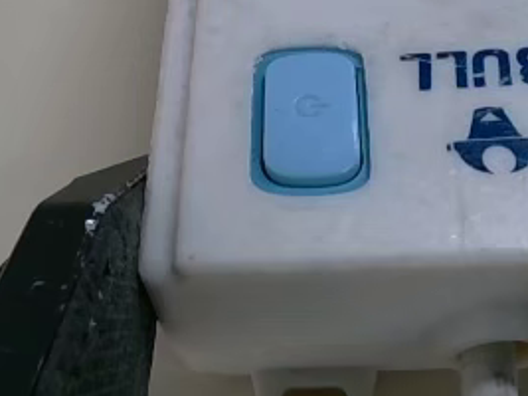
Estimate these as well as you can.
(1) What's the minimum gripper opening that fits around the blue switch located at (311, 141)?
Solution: 0.5 inches
